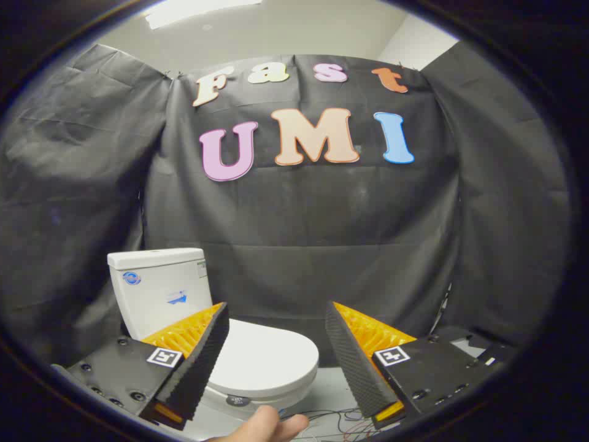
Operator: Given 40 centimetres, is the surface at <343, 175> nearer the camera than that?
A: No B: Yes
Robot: A
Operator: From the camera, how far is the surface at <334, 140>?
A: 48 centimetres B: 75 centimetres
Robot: B
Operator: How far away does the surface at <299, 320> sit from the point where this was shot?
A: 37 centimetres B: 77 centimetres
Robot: B
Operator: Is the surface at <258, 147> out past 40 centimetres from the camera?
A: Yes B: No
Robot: A
